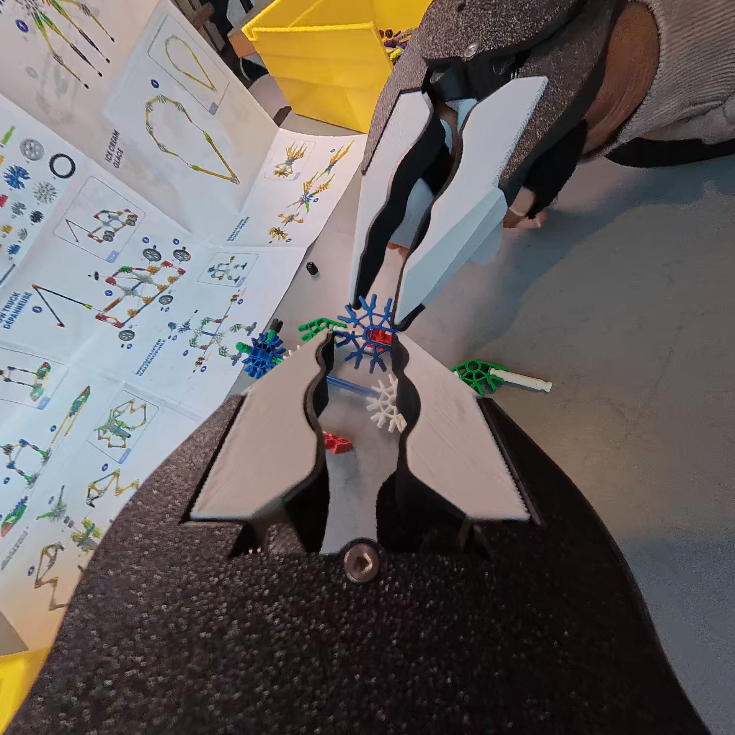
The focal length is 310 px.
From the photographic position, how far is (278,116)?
0.498 m

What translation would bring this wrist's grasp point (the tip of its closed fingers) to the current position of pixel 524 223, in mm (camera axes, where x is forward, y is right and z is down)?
(65, 111, -87)

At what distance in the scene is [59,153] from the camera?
262 mm

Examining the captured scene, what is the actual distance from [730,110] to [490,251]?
159mm

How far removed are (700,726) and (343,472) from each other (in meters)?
0.170

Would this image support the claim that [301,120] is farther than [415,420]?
Yes

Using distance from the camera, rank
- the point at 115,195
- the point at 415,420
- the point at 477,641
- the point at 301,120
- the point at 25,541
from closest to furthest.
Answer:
the point at 477,641 < the point at 415,420 < the point at 25,541 < the point at 115,195 < the point at 301,120

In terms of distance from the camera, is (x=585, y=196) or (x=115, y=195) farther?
(x=115, y=195)

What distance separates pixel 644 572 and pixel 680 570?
0.042 feet

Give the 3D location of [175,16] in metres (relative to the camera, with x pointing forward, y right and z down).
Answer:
(0.309, -0.192, -0.351)

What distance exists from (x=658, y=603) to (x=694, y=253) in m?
0.189

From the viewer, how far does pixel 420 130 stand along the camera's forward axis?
138 mm

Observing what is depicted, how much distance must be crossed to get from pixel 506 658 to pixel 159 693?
4.5cm

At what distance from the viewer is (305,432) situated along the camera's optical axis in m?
0.083

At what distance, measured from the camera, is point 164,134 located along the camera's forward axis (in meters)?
0.324

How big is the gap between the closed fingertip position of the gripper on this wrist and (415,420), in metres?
0.069

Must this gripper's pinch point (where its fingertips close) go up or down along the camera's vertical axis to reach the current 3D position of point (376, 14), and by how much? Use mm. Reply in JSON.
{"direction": "up", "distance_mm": 514}

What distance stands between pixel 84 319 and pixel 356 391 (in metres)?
0.325

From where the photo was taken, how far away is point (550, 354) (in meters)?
0.186

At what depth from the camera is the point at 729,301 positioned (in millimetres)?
166

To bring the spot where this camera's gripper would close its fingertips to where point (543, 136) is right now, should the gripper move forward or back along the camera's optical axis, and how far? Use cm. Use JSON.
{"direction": "back", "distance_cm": 4.5}

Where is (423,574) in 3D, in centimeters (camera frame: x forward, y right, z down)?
(5.1, 0.9, 3.4)

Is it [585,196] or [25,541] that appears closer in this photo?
[585,196]

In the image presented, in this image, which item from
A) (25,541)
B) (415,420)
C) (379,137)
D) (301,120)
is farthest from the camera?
(301,120)

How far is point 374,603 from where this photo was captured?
0.048 meters

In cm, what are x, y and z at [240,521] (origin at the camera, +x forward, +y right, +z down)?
(6.2, -2.6, 3.1)

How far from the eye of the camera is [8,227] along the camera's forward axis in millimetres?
258
